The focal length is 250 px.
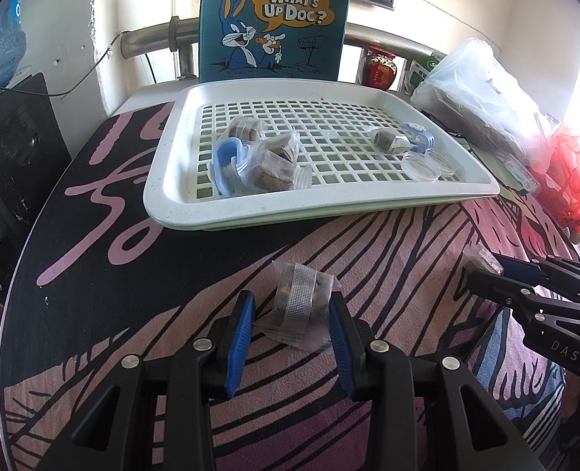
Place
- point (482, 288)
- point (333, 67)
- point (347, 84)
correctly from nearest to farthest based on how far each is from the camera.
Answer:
point (482, 288), point (347, 84), point (333, 67)

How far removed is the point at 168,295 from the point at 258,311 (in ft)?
0.171

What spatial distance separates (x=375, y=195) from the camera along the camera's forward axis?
13.9 cm

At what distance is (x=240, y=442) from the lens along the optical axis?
0.081 m

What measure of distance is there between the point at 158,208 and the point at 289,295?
3.23 inches

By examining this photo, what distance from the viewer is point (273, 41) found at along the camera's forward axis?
33.4 centimetres

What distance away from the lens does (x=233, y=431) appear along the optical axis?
0.084m

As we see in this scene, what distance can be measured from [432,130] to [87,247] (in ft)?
1.262

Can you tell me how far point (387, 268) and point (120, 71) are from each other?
553 mm

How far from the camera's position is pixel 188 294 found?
0.419 feet

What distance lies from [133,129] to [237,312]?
28.2cm

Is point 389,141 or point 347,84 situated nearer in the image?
point 389,141

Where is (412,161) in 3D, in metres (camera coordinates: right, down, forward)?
(0.122, -0.074, 0.218)

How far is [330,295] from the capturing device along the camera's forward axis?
114 mm

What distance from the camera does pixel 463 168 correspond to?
0.738 feet

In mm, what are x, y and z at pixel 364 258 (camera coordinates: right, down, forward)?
(49, 15, 156)

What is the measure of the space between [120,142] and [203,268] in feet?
0.710

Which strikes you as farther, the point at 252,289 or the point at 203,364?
the point at 252,289

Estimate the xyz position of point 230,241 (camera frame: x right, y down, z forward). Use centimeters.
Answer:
(-3.8, 0.4, 15.4)

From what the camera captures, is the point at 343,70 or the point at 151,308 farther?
the point at 343,70

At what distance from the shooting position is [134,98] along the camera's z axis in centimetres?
33.8

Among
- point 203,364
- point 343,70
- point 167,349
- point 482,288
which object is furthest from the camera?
point 343,70

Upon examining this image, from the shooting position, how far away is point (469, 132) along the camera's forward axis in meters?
0.335
